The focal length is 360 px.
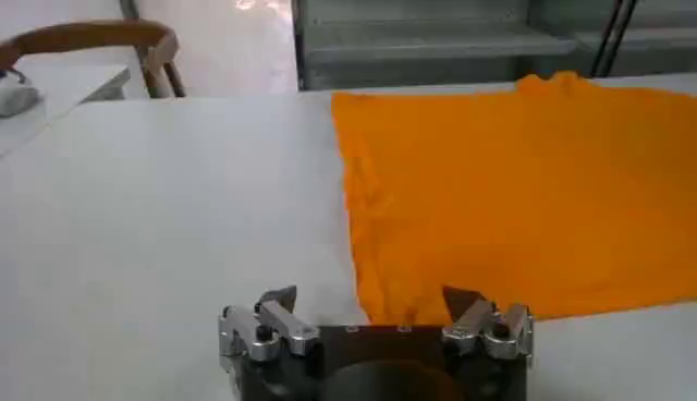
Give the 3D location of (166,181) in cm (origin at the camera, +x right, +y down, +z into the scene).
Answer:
(-19.9, -2.6, 38.7)

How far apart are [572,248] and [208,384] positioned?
0.290 m

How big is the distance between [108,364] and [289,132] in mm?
335

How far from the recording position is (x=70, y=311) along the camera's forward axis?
0.824 feet

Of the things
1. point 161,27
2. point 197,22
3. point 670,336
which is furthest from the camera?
point 197,22

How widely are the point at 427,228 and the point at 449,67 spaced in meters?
1.395

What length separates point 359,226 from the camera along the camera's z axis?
320 mm

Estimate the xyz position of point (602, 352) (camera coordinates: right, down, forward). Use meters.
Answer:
(0.160, 0.093, 0.225)

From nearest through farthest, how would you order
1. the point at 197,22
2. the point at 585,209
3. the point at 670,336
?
1. the point at 670,336
2. the point at 585,209
3. the point at 197,22

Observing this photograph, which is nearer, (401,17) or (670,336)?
(670,336)

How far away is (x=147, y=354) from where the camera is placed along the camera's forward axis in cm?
22.4

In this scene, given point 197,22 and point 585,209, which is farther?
point 197,22

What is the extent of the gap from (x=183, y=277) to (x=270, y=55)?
158.2 cm

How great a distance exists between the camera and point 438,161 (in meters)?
0.416

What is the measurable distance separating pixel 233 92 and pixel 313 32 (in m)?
0.621

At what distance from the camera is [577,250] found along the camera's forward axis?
0.295m

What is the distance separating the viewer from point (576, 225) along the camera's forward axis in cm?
32.1

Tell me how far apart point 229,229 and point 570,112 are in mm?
510

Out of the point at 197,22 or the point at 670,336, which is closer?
the point at 670,336

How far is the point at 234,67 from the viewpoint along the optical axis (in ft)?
5.514

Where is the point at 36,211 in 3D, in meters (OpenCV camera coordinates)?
(-0.303, 0.007, 0.345)

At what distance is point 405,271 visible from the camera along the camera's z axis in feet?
0.907

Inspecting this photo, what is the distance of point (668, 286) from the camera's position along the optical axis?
0.867 feet
